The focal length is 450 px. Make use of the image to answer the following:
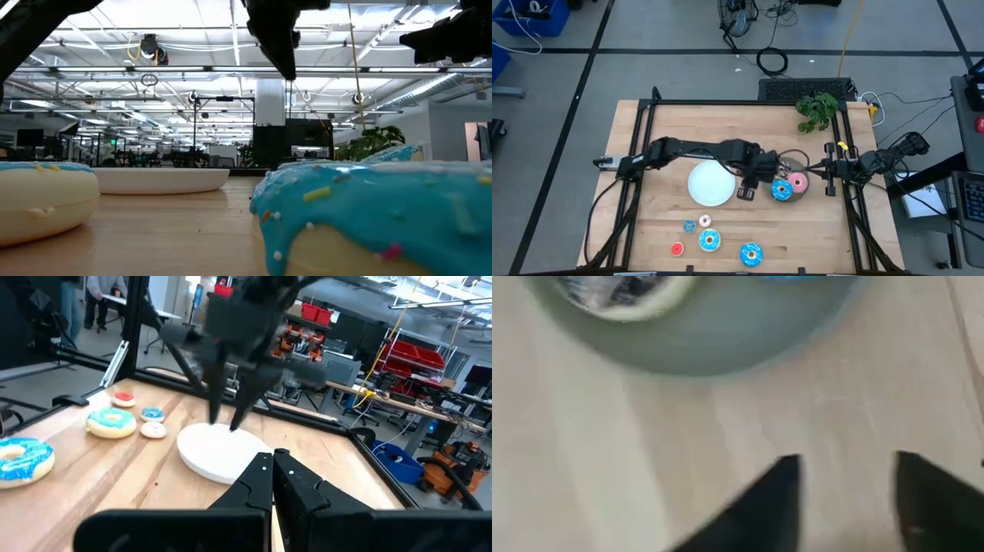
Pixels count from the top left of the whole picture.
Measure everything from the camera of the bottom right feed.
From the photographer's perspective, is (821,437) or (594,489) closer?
(821,437)

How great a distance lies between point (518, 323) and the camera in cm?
25.4

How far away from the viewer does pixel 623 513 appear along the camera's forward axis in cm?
26.0

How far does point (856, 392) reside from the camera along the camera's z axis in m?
0.223

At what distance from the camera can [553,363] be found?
25.4 centimetres

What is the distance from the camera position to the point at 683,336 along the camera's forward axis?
0.759ft

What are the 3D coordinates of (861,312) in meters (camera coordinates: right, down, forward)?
(0.062, -0.051, 0.216)

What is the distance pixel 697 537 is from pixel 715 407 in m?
0.172

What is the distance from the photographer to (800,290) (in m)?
0.213

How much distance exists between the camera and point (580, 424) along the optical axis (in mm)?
256

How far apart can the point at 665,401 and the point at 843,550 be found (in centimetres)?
12.4

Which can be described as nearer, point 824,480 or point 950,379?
point 950,379

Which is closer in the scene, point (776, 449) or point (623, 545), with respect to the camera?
point (776, 449)

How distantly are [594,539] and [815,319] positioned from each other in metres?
0.173

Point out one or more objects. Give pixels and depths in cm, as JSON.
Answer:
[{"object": "grey plate", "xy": [676, 341], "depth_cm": 23.3}]

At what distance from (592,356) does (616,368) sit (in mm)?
14

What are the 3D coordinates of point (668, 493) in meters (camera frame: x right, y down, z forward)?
(-0.037, 0.043, 0.253)

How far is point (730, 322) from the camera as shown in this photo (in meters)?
0.224
